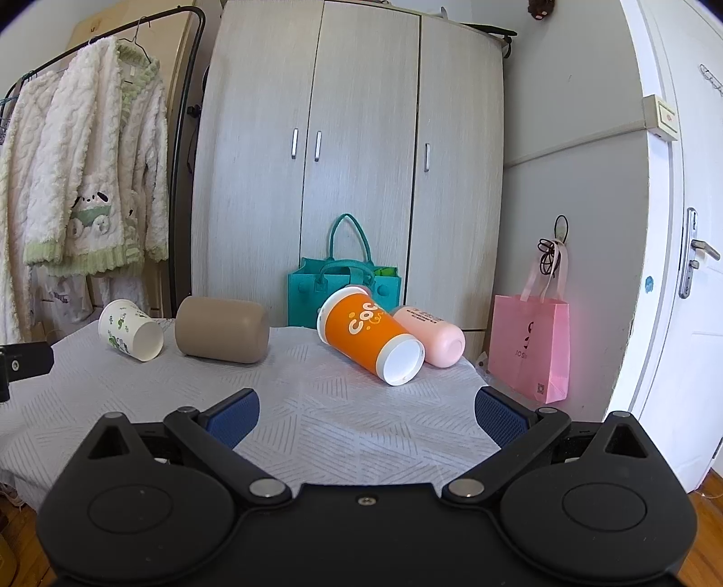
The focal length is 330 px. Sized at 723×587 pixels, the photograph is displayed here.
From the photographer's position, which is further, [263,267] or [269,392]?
[263,267]

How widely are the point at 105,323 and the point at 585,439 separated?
1.535 feet

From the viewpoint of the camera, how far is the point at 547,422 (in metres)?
0.079

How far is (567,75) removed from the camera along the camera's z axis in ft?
2.170

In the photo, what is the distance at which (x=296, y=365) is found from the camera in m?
0.398

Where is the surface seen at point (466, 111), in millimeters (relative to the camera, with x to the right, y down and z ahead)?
(357, -712, 983)

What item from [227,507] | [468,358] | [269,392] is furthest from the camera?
[468,358]

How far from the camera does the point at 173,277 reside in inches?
29.15

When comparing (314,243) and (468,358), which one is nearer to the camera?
(314,243)

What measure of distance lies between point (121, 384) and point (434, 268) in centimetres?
98.8

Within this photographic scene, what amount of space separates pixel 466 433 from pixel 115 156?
0.906m

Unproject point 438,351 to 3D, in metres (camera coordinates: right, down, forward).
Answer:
(0.092, 0.045, 0.410)

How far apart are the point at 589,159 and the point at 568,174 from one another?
0.326ft

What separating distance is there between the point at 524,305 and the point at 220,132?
1.043 m

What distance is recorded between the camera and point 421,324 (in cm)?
43.2

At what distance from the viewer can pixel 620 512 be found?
4.0 cm

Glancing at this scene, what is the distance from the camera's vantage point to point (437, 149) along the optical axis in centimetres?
100.3

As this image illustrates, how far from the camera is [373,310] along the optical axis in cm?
40.0

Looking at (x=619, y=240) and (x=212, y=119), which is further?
(x=212, y=119)

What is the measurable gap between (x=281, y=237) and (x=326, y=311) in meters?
0.628

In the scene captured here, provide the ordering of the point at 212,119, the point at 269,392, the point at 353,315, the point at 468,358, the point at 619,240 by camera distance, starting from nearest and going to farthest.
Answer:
1. the point at 269,392
2. the point at 353,315
3. the point at 619,240
4. the point at 212,119
5. the point at 468,358

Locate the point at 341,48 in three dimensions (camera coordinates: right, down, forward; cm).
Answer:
(-7.3, -86.8, 84.4)

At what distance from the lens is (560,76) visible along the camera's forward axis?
0.697m
